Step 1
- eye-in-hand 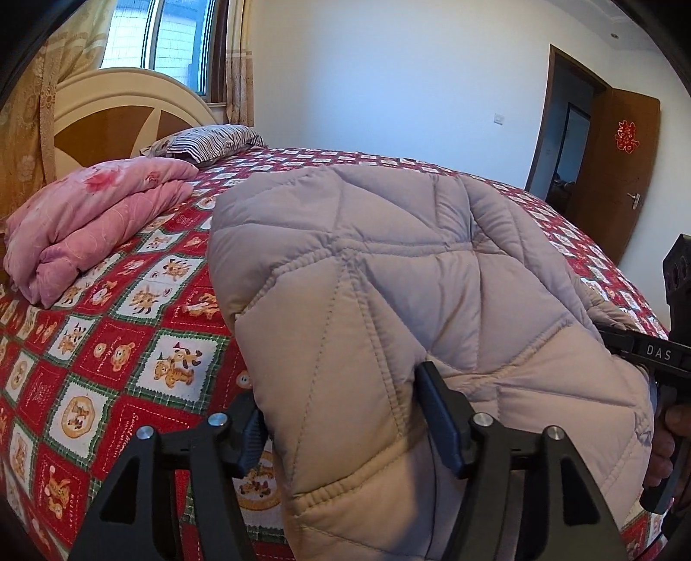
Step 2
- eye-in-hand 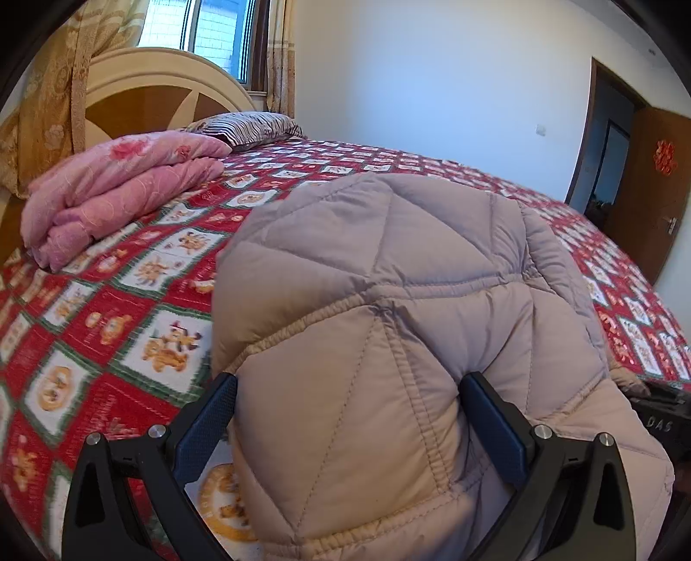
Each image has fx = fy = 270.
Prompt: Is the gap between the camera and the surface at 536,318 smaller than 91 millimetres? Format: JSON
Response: {"value": false}

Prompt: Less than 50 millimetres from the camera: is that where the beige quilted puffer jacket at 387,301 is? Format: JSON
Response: {"value": false}

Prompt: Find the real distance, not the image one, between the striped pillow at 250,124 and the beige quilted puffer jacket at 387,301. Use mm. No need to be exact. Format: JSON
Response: {"value_mm": 1111}

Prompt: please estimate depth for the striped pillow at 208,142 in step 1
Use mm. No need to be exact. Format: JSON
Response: {"value_mm": 822}

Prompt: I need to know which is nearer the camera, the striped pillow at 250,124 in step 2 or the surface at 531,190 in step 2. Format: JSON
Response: {"value": "striped pillow at 250,124 in step 2"}

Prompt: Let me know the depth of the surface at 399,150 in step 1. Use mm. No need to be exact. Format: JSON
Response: {"value_mm": 1801}

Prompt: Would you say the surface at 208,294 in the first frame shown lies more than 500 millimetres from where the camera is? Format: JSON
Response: {"value": false}

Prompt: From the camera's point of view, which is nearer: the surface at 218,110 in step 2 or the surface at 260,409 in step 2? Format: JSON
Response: {"value": "surface at 260,409 in step 2"}

